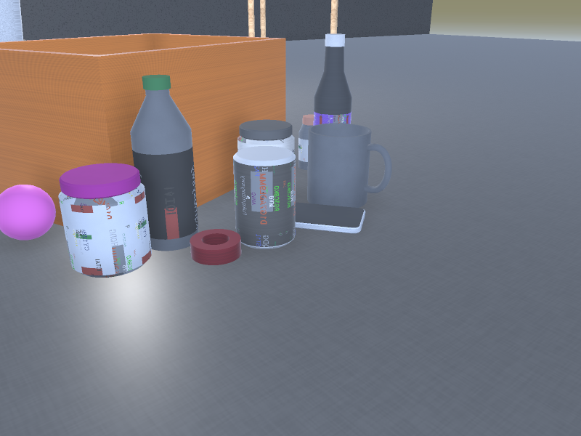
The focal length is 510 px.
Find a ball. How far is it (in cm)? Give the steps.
Location: (25, 212)
Opposite edges: (27, 184), (27, 239)
Apparent size = 239 - 184 = 55 px
Physical size ≈ 6.5 cm
Depth = focal length × physical size / apparent size = 510 × 6.5 / 55 = 60.3 cm
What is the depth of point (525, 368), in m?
0.414
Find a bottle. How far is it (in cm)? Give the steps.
Location: (165, 166)
Opposite edges: (156, 75), (169, 249)
Apparent size = √((169 - 156)² + (249 - 75)²) = 174 px
Physical size ≈ 20.0 cm
Depth = focal length × physical size / apparent size = 510 × 20.0 / 174 = 58.6 cm
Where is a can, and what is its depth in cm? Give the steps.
Location: (265, 196)
Opposite edges: (264, 146), (264, 248)
Apparent size = 248 - 146 = 102 px
Physical size ≈ 12.3 cm
Depth = focal length × physical size / apparent size = 510 × 12.3 / 102 = 61.5 cm
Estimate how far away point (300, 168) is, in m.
0.919
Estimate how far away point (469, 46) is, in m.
3.813
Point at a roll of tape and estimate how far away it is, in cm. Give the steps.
Location: (216, 251)
Opposite edges: (190, 247), (240, 247)
Apparent size = 240 - 190 = 50 px
Physical size ≈ 5.6 cm
Depth = focal length × physical size / apparent size = 510 × 5.6 / 50 = 57.1 cm
